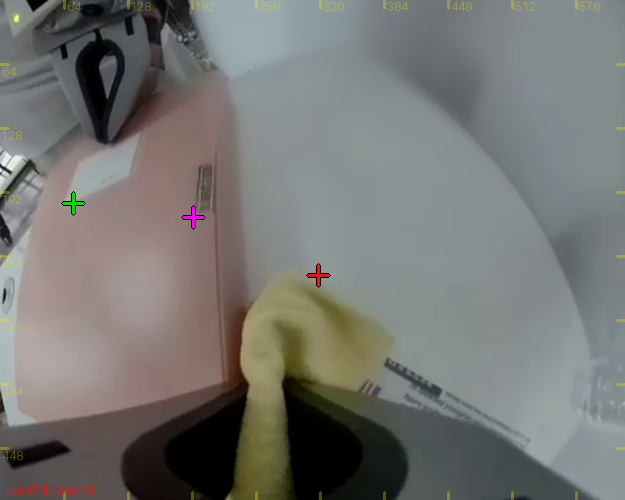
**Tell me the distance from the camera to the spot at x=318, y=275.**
0.148m

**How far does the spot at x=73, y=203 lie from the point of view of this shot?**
0.112m

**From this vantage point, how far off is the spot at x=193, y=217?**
0.111m

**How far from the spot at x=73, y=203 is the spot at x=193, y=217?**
0.127m

